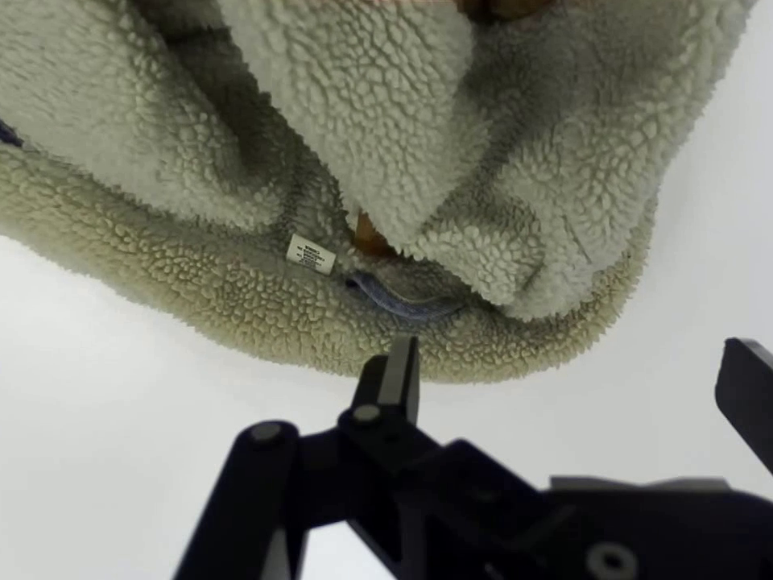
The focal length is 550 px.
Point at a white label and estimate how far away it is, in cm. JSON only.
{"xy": [310, 253], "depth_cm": 29.8}
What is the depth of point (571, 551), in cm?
7.4
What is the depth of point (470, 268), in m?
0.266
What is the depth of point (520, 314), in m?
0.296
